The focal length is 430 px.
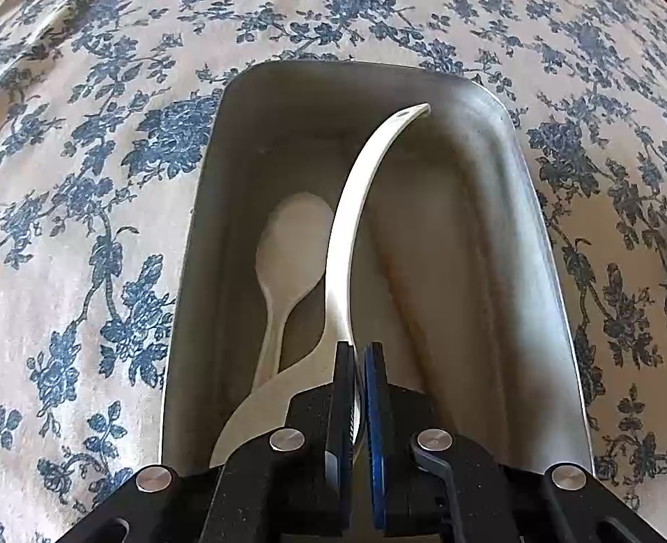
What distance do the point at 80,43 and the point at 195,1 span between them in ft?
0.33

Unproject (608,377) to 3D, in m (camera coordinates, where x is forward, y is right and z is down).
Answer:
(0.170, 0.130, 0.053)

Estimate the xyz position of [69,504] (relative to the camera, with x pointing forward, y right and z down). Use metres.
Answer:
(0.130, -0.108, 0.095)

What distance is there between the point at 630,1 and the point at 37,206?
2.361 ft

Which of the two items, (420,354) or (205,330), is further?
(420,354)

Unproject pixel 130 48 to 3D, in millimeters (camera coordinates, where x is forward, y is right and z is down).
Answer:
(257, -151, -159)

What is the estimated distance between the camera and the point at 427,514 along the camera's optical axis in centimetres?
6.5

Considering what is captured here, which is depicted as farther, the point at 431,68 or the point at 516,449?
the point at 431,68

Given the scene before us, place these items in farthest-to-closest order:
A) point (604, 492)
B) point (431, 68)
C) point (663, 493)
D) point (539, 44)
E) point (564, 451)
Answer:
1. point (539, 44)
2. point (431, 68)
3. point (663, 493)
4. point (564, 451)
5. point (604, 492)

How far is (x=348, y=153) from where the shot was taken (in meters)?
0.21

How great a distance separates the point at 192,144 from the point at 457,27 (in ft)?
0.76

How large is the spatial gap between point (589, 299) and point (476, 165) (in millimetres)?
90

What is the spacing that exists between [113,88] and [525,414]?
29.4 cm

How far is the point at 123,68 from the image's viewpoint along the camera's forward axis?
245 millimetres

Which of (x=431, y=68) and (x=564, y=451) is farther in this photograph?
(x=431, y=68)

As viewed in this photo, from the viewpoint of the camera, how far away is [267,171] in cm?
20.4

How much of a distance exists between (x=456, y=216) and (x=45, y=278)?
205 mm

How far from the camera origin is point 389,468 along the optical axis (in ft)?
0.25

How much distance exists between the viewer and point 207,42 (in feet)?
0.86

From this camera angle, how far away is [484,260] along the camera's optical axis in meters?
0.19

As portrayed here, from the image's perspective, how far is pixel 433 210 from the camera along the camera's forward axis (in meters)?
0.20

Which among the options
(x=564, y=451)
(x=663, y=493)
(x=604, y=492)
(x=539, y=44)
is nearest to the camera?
(x=604, y=492)

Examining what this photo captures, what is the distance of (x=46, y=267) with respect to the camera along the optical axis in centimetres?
17.7
